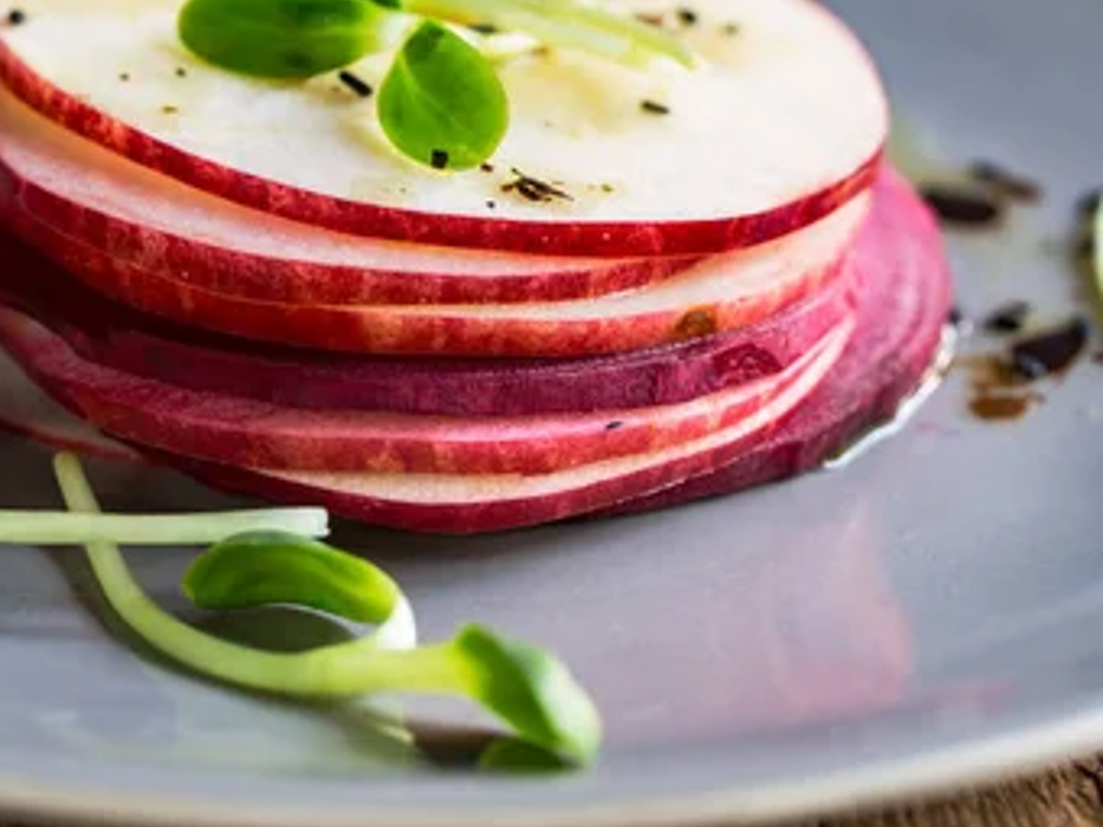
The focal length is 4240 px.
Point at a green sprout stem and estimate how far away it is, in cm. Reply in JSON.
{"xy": [361, 659], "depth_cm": 28.9}
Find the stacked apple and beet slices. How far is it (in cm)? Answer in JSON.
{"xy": [410, 251], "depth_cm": 31.1}
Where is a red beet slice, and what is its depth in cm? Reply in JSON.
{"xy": [364, 371], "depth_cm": 31.2}
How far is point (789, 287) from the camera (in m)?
0.320
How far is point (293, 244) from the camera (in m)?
0.311
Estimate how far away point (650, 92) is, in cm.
33.0
